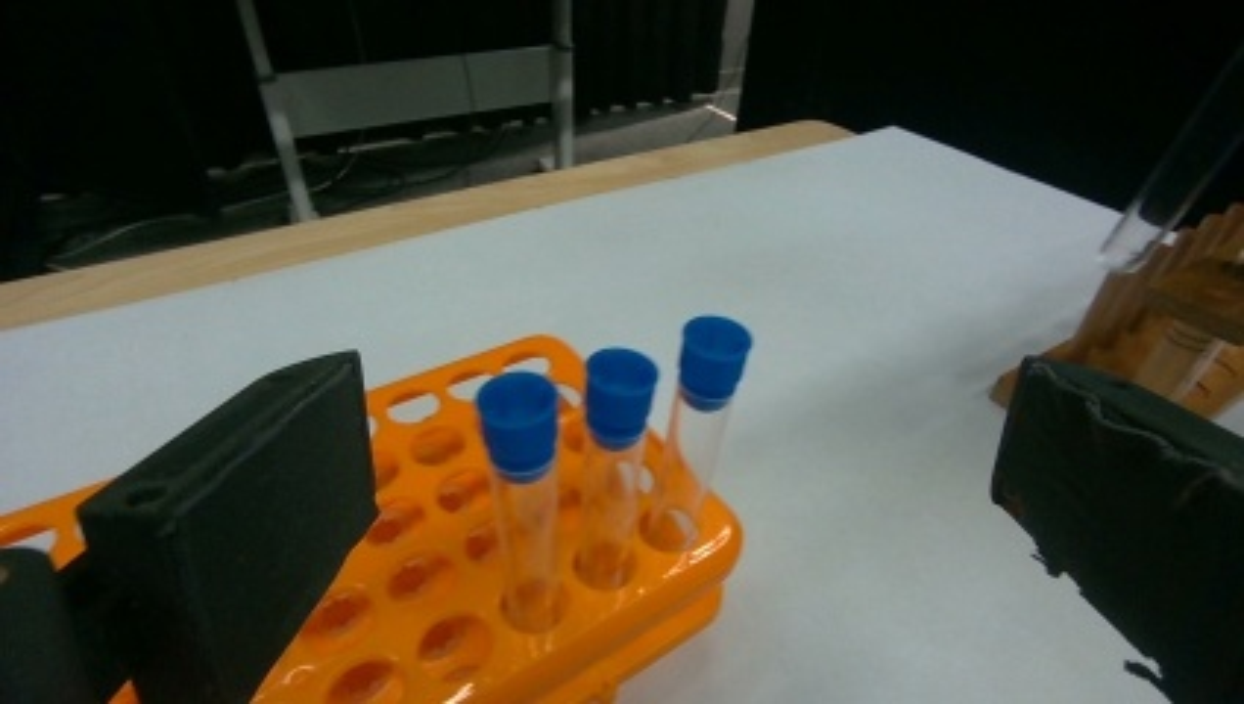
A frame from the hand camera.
what move in the camera's directions, left/right, up/down and forward/back, gets the blue screw cap near [620, 368] to where the orange plastic many-holed rack near [409, 638] is?
a: right by 5.3 centimeters, up by 6.8 centimeters and forward by 1.8 centimeters
b: right by 5.3 centimeters, down by 6.8 centimeters and forward by 1.8 centimeters
c: left by 5.3 centimeters, down by 6.8 centimeters and forward by 1.8 centimeters
d: left by 5.3 centimeters, up by 6.8 centimeters and forward by 1.8 centimeters

c: left by 5.3 centimeters, down by 6.8 centimeters and forward by 1.8 centimeters

For grasp planning: is the width of the blue screw cap near [620, 368] less than 3 centimeters?
a: No
b: Yes

b: Yes

